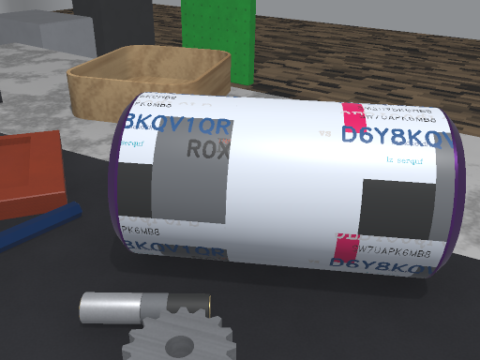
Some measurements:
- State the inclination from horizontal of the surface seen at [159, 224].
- 84°
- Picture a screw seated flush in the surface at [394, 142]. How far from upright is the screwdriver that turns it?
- 35°
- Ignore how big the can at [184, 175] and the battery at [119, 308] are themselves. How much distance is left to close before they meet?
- 1.5 centimetres
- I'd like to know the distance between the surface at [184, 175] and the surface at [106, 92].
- 19.8 centimetres
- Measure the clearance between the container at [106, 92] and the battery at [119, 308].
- 18.2 centimetres
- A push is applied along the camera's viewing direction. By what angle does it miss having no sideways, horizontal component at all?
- 63°
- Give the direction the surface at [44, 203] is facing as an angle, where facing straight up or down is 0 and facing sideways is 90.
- 90°
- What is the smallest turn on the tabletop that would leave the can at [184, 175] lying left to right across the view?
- 7°
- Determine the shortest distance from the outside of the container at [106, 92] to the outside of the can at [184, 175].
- 10.5 centimetres
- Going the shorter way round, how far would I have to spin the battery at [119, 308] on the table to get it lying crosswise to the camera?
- 0°
